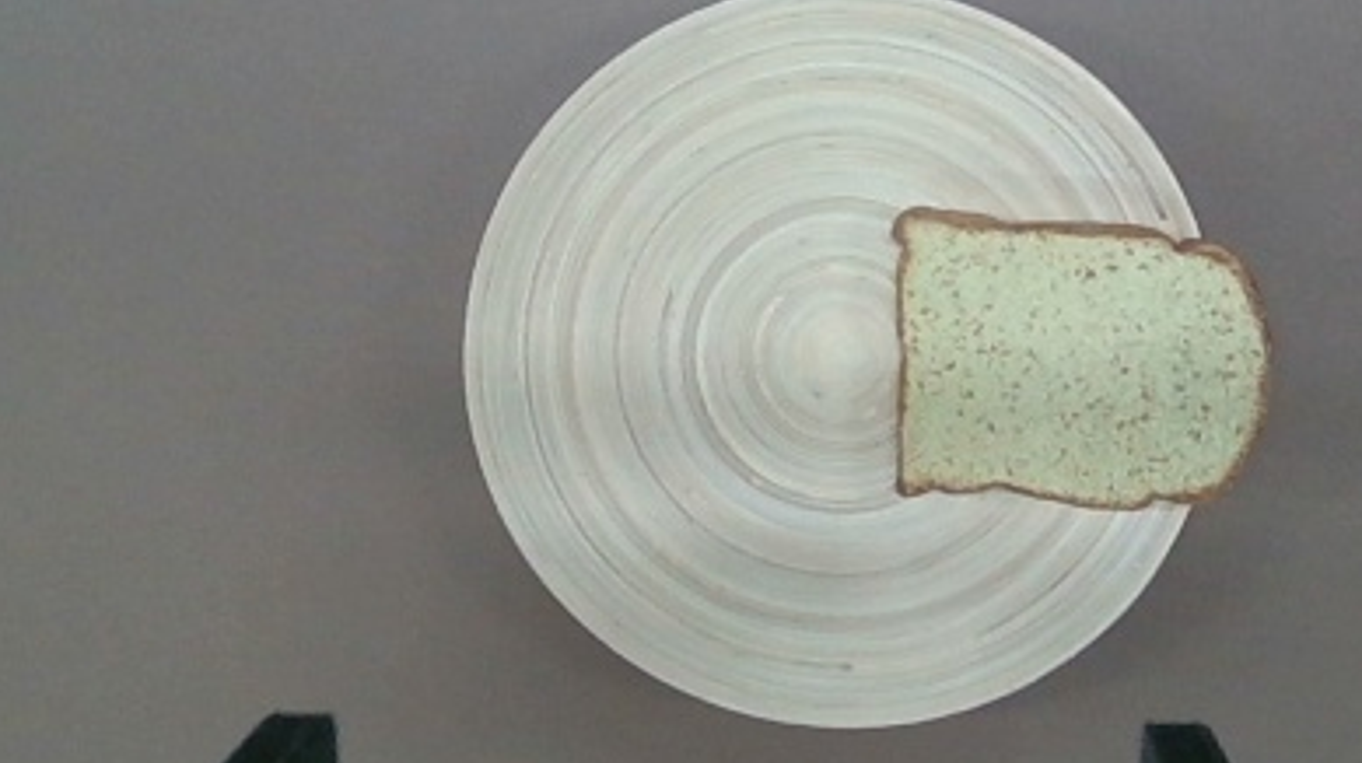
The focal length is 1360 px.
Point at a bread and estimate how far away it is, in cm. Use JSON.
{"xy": [1087, 362], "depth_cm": 51.8}
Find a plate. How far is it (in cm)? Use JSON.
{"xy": [684, 292], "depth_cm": 55.8}
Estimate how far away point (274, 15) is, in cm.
56.4
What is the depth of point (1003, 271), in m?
0.524
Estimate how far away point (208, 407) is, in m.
0.586
